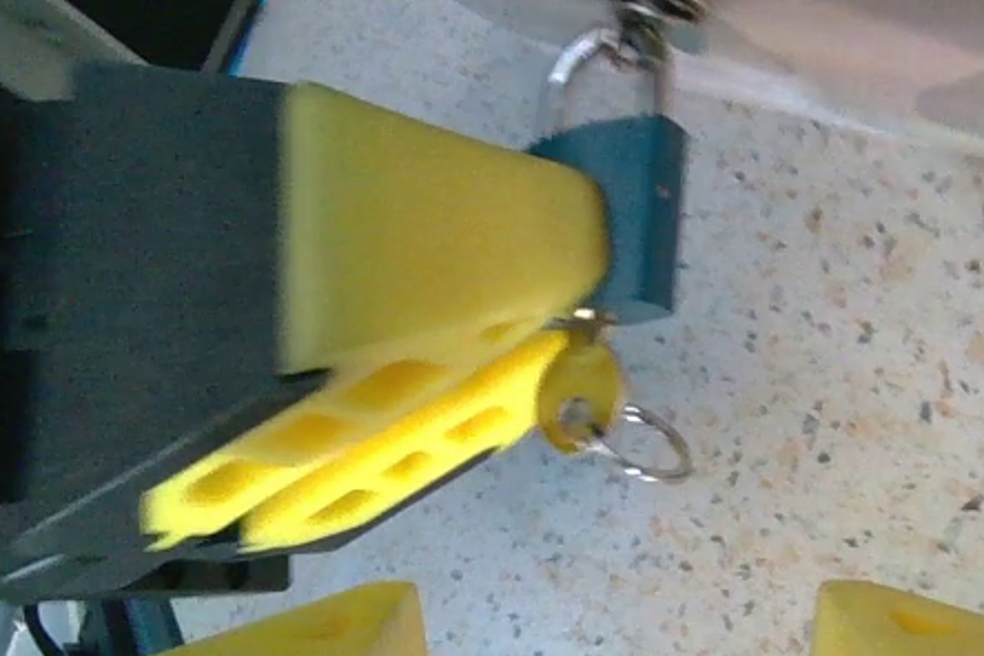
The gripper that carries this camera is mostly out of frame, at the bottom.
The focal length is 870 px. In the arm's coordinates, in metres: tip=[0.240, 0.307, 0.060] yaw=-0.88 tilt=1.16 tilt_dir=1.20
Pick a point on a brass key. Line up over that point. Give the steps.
Brass key: at (583, 391)
Spot straight below the gripper: (888, 651)
Gap right in the image ≈ -0.015 m
Gap up in the image ≈ 0.033 m
Image right, in the arm's axes = (cos(yaw), sin(yaw)) = (cos(-0.88), sin(-0.88)) = (0.637, -0.771)
Image up, in the arm's axes = (-sin(yaw), cos(yaw)) = (0.771, 0.637)
Move = gap right × image right + gap up × image up = -0.015 × (0.637, -0.771) + 0.033 × (0.771, 0.637) = (0.016, 0.033) m
New position = tip + move = (0.240, 0.307) + (0.016, 0.033) = (0.256, 0.340) m
Distance to move = √(0.016² + 0.033²) = 0.037 m
Lined up already (within 0.02 m)? 0.037 ≥ 0.02, so no
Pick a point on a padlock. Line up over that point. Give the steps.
Padlock: at (643, 207)
Spot straight below the gripper: (888, 651)
Gap right in the image ≈ 0.007 m, after correcting for the viewing angle (in raw pixels, the point is left of the landing spot)
Gap up in the image ≈ 0.050 m
Image right, in the arm's axes = (cos(yaw), sin(yaw)) = (cos(-0.88), sin(-0.88)) = (0.637, -0.771)
Image up, in the arm's axes = (-sin(yaw), cos(yaw)) = (0.771, 0.637)
Move = gap right × image right + gap up × image up = 0.007 × (0.637, -0.771) + 0.050 × (0.771, 0.637) = (0.043, 0.026) m
New position = tip + move = (0.240, 0.307) + (0.043, 0.026) = (0.283, 0.333) m
Distance to move = √(0.043² + 0.026²) = 0.050 m
Lined up already (within 0.02 m)? 0.050 ≥ 0.02, so no
